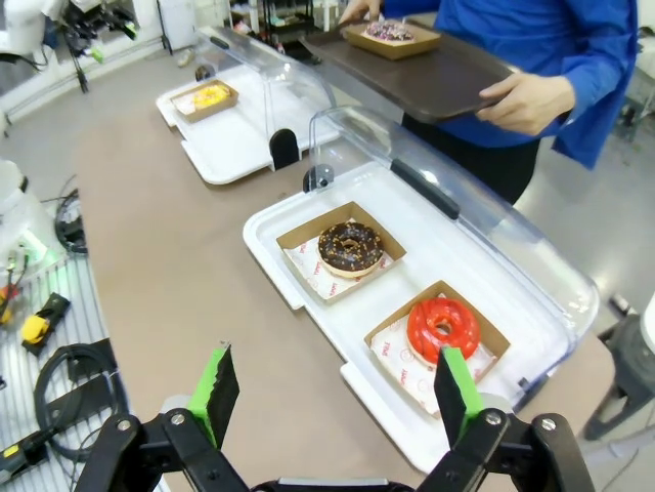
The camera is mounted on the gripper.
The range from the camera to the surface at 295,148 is 26.3 in.
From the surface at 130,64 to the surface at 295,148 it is 141.8 in.
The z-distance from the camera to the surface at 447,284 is 18.6 in.
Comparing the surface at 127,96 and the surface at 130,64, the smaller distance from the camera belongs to the surface at 127,96.
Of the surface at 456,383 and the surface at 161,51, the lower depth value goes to the surface at 456,383.
